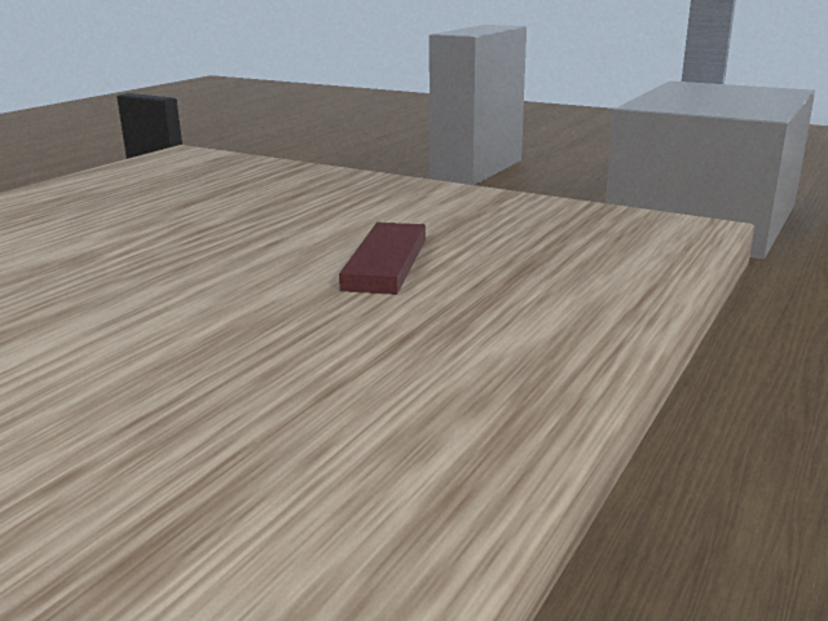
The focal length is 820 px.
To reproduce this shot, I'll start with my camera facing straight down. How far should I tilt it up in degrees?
66
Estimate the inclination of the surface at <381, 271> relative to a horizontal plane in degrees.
2
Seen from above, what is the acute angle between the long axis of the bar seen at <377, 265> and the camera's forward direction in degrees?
11
